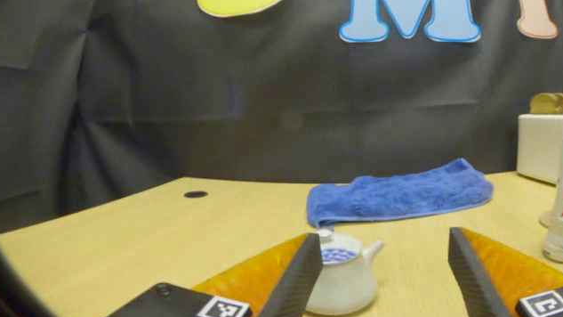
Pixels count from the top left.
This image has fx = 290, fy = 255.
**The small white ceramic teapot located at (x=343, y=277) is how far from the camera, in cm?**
21.1 cm

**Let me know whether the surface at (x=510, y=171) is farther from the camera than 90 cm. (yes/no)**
No

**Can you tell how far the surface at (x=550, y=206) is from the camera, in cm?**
31.8 cm

